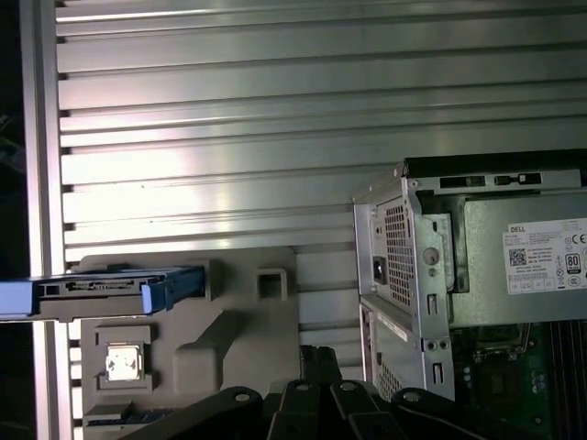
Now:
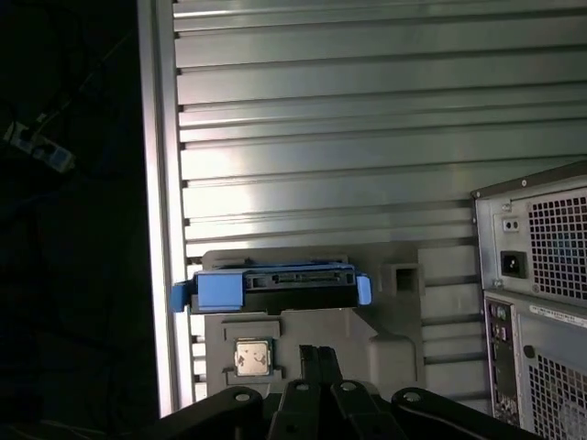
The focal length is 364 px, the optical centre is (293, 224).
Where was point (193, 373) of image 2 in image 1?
[71, 377]
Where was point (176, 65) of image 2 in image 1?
[58, 70]
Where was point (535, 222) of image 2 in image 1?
[387, 228]
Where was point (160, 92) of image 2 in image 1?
[42, 97]
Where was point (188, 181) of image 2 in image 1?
[72, 186]
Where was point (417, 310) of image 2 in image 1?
[295, 315]
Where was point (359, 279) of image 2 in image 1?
[143, 287]
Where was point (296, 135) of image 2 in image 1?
[177, 140]
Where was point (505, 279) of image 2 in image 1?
[377, 284]
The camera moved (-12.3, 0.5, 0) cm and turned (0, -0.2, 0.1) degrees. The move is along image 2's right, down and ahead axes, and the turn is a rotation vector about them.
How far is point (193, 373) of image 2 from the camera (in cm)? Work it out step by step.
In image 1: (71, 377)
Lens distortion: small
Corrected for the turn = (71, 377) rotated by (0, 0.2, -0.1) degrees = (73, 377)
Shift in x = 73 - 193 = -120 px
Pixels from centre = 73 - 293 = -220 px
Depth = (focal length * move right - pixels from centre * move ahead) / shift = (364 * (-12.3) - (-220) * 0) / (-120) = (-4477.2 - 0) / (-120) = -4477.2 / (-120) = 37.3 cm
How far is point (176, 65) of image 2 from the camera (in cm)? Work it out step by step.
In image 1: (58, 70)
Lens distortion: small
Corrected for the turn = (58, 70) rotated by (0, 0.2, -0.1) degrees = (60, 71)
Shift in x = 60 - 176 = -116 px
Pixels from centre = 60 - 293 = -233 px
Depth = (focal length * move right - pixels from centre * move ahead) / shift = (364 * (-12.3) - (-233) * 0) / (-116) = (-4477.2 - 0) / (-116) = -4477.2 / (-116) = 38.6 cm
